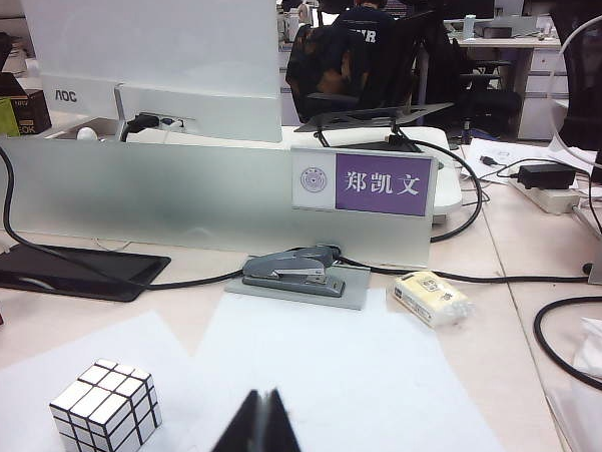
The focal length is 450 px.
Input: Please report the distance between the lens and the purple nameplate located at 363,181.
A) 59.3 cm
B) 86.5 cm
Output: A
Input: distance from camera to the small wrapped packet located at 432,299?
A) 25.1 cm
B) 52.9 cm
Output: B
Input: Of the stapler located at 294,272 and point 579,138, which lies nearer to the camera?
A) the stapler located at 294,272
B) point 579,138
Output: A
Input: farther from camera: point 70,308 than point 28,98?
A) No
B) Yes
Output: A
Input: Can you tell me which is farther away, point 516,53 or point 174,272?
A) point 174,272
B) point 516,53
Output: B
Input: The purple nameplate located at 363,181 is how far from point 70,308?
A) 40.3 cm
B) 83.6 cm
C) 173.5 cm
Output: A
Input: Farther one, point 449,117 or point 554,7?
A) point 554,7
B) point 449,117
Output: B
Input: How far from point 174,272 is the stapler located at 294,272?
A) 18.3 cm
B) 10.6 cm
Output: A
